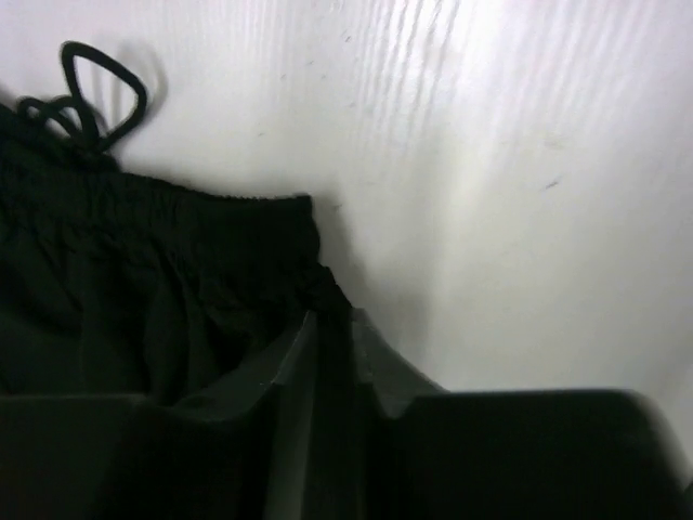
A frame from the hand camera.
depth of the spot at pixel (456, 111): 139 mm
the elastic waistband near (162, 217) z distance from camera: 191 mm
the spot at pixel (230, 115) camera range: 174 mm
